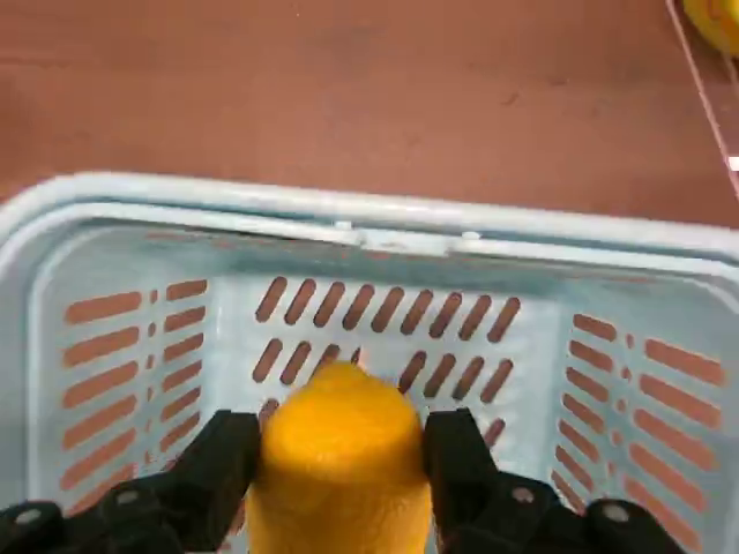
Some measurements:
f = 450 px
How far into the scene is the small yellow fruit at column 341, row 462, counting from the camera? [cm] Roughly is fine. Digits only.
12
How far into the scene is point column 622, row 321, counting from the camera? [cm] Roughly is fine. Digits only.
25
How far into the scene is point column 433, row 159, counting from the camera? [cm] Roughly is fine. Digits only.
32
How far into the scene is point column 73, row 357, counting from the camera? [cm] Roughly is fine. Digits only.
20
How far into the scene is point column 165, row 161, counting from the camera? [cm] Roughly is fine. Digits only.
33
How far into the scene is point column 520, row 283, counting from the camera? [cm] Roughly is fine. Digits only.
33
